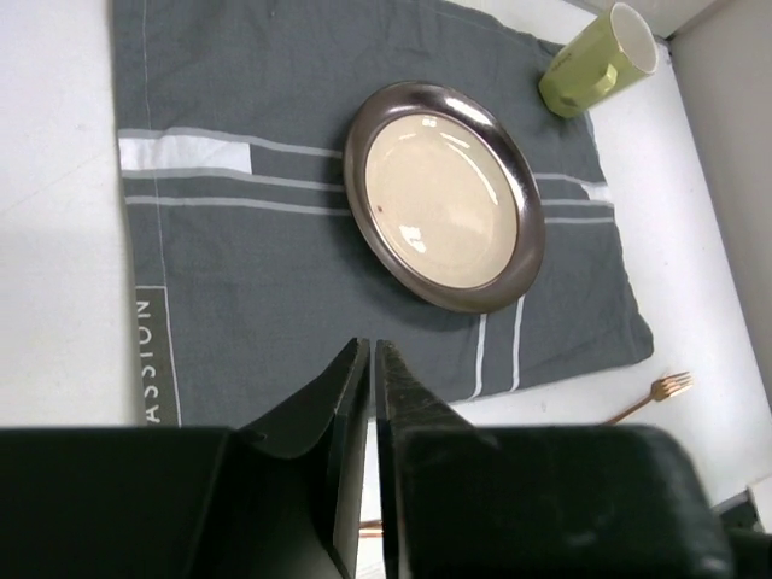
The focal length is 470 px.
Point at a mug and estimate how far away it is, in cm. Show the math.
Pixel: (612, 53)
Endpoints: (580, 34), (612, 93)
Apparent size = √((612 - 580)² + (93 - 34)²) = 67 px
Real size ≈ 7.6 cm
Depth = focal length × real size / apparent size = 470 × 7.6 / 67 = 53.3 cm
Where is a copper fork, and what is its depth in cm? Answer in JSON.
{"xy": [668, 386], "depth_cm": 56.6}
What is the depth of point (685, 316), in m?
0.637
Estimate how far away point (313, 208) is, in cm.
37.3
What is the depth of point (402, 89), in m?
0.424
